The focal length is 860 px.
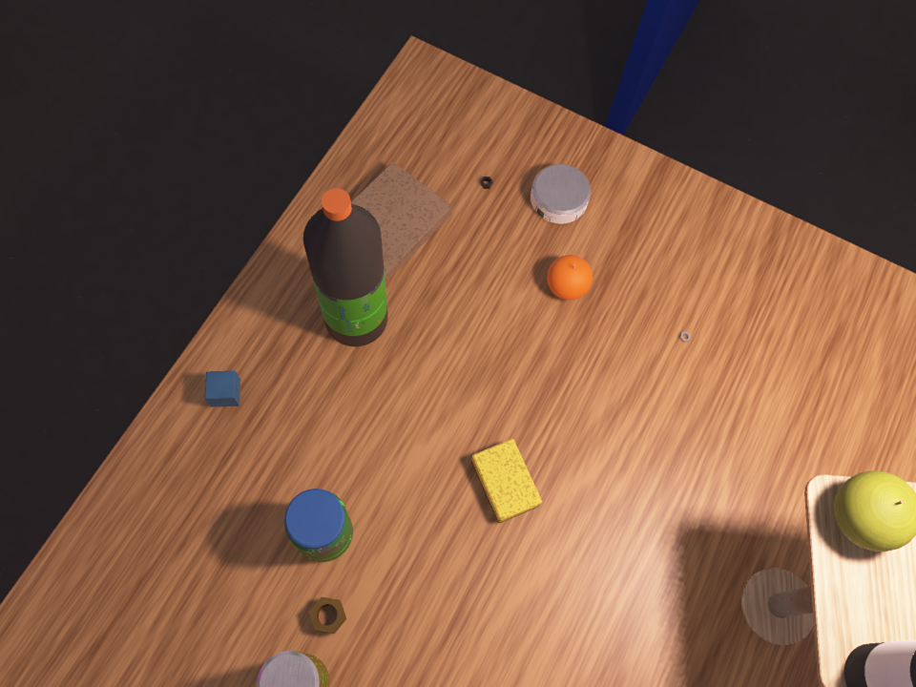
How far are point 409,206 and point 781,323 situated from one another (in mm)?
553

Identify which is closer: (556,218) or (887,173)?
(556,218)

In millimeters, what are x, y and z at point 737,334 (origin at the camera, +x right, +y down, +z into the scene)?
(392, -13, 1200)

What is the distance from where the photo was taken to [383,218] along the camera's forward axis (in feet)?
3.981

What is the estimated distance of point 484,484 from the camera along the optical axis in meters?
1.083

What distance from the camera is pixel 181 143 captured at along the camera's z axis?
2.377 metres

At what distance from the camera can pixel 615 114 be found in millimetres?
2270

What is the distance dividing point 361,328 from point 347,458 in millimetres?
170

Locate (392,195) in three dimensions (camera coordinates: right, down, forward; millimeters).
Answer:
(-94, -213, 1228)

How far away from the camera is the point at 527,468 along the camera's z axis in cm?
109.1

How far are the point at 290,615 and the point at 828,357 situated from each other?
800mm

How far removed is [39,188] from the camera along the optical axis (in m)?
2.306

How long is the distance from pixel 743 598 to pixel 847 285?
0.483 metres

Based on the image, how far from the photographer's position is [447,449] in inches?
44.18

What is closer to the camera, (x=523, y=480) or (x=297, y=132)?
(x=523, y=480)

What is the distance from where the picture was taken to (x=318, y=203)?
4.092 feet

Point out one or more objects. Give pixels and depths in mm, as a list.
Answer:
- can (560, 194): 1230 mm
- cube (222, 388): 1100 mm

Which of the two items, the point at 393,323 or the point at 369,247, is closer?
the point at 369,247
